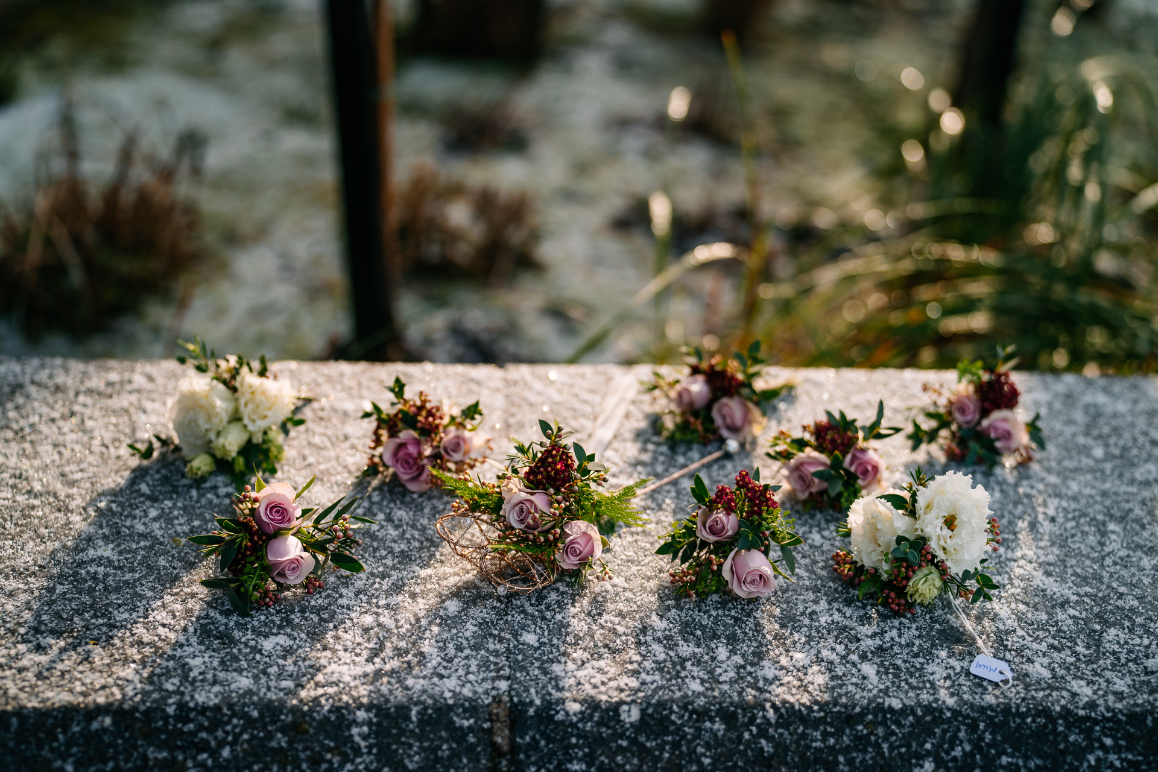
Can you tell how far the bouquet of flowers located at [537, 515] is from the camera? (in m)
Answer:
It's 0.672 m away.
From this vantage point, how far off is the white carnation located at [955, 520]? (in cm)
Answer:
I'd say 67.1 cm.
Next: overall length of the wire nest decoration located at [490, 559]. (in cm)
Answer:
I make the wire nest decoration located at [490, 559] about 8.7 cm.
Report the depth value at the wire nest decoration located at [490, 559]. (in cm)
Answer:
The wire nest decoration located at [490, 559] sits about 70.7 cm away.
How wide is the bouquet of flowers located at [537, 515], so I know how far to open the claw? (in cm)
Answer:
14.2 cm, roughly.
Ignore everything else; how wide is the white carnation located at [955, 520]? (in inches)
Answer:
Something like 2.5 in.
